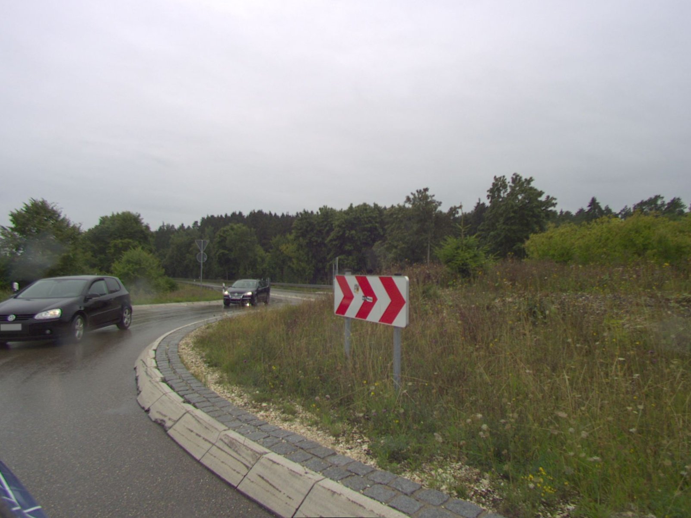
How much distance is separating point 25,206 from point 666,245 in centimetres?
2683

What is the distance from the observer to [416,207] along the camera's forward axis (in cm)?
5078

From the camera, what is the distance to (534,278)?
7830mm

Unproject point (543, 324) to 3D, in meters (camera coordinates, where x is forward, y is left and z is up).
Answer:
(5.99, -2.73, -0.88)

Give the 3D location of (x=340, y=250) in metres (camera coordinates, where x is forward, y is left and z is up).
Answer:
(59.55, 0.74, 1.16)

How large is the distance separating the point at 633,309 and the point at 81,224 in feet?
82.2

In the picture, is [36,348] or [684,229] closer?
[36,348]

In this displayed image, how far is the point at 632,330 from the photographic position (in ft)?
15.0

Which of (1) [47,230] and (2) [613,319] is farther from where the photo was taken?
(1) [47,230]

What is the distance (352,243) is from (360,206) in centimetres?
611

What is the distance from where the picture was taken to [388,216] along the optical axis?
50849mm

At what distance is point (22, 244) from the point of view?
70.3 feet

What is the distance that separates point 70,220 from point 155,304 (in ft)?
24.2

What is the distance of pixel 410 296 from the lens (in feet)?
14.3

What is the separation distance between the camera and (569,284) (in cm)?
778

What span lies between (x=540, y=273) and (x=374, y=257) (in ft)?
181

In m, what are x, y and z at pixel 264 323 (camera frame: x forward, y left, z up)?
(9.32, 1.75, -1.36)

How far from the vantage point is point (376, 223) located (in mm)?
61921

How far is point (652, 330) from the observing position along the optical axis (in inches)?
199

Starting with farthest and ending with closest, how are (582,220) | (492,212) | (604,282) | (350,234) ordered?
(350,234), (492,212), (582,220), (604,282)

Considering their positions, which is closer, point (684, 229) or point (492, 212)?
point (684, 229)

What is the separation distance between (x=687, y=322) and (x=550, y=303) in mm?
1545

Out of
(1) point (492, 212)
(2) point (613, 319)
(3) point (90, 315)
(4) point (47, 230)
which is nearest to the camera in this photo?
(2) point (613, 319)
